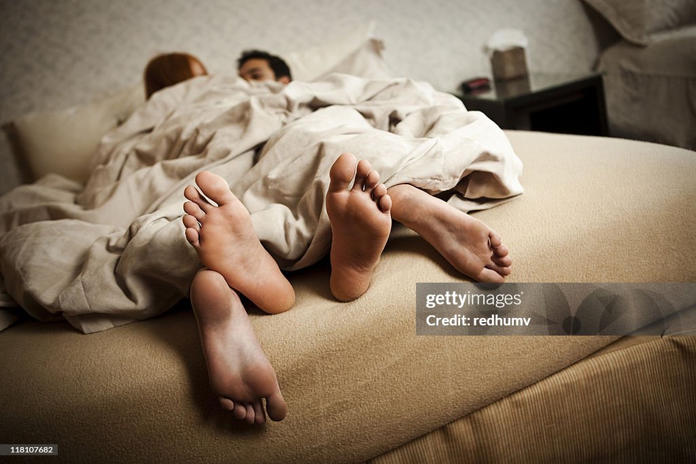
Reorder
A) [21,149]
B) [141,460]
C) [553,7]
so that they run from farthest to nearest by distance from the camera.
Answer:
[553,7] → [21,149] → [141,460]

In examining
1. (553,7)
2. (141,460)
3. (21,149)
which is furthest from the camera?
(553,7)

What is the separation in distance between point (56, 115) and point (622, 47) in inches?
92.5

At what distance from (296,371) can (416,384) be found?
6.4 inches

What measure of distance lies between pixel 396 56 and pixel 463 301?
177 centimetres

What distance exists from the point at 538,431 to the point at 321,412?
1.00 feet

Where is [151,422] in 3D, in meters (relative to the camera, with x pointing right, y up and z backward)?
(-0.24, -0.24, -0.62)

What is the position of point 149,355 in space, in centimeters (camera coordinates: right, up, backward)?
(-26, -16, -66)

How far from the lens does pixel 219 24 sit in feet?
6.58

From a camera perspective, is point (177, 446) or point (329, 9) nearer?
point (177, 446)

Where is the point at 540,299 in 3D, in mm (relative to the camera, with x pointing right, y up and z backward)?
(258, -91, -669)

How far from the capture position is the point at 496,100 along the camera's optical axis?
1749 mm

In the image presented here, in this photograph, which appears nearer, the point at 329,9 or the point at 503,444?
the point at 503,444

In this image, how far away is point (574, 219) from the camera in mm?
718

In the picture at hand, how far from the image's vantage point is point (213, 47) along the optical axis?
202cm

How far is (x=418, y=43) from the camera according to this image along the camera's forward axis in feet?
7.29

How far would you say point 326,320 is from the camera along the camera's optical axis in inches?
25.6

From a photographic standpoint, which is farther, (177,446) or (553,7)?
(553,7)

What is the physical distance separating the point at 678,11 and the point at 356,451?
228 centimetres

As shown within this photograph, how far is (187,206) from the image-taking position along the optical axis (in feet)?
2.10

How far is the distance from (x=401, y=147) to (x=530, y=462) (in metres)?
0.48

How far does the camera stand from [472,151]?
73 centimetres

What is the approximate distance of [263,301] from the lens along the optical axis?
0.67m
